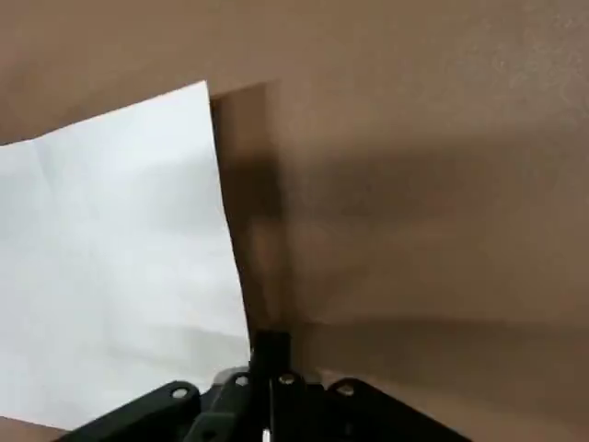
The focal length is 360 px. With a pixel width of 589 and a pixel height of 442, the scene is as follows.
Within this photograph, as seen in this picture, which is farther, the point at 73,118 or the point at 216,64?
the point at 73,118

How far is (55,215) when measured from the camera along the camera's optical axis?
21.4 centimetres

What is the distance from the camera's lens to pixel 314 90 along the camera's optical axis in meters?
0.137

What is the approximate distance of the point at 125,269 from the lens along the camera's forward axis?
19.8 cm

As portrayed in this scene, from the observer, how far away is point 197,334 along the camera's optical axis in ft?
0.606

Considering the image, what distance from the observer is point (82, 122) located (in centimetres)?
18.6

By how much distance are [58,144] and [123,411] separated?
0.166 metres

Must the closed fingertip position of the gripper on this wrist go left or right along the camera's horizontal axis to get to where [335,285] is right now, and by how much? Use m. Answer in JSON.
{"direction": "right", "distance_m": 0.025}

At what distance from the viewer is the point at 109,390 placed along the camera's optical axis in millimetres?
231

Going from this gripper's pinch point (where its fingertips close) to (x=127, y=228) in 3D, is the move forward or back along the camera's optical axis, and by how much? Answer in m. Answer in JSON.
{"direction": "forward", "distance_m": 0.034}

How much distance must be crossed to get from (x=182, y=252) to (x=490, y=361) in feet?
0.463

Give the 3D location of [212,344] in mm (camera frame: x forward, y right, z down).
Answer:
(181, -43, 62)

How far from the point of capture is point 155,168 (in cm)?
17.1

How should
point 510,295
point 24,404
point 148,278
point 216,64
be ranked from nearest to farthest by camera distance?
1. point 510,295
2. point 216,64
3. point 148,278
4. point 24,404

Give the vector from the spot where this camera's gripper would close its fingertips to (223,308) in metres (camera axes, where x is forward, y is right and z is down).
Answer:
(0.018, -0.027, -0.013)

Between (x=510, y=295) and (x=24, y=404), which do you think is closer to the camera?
(x=510, y=295)

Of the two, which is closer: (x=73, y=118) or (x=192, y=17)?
(x=192, y=17)

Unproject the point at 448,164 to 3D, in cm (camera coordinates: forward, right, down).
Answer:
(12.2, 5.3, -2.0)

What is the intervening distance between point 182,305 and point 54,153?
4.55 inches

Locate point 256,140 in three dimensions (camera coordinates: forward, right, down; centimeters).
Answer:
(15.2, -1.7, -3.5)

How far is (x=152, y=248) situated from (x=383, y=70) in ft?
0.457

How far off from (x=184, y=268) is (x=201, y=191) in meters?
0.043

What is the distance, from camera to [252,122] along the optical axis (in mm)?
150

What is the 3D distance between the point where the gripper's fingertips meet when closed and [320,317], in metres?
0.023

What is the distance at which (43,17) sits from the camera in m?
0.190

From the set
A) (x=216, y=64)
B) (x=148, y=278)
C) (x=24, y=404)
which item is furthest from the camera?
(x=24, y=404)

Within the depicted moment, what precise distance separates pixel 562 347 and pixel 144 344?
0.655 ft
